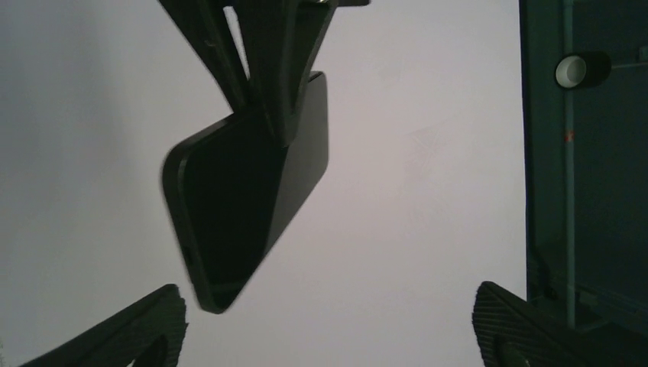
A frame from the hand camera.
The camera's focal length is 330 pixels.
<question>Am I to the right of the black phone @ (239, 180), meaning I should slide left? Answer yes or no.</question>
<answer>Yes</answer>
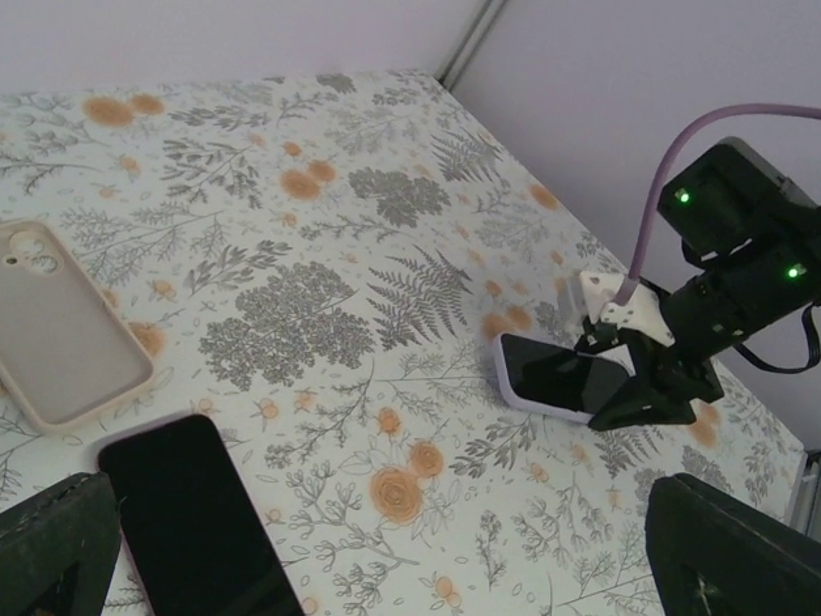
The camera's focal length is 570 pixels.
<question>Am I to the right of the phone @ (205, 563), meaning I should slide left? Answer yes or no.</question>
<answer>Yes</answer>
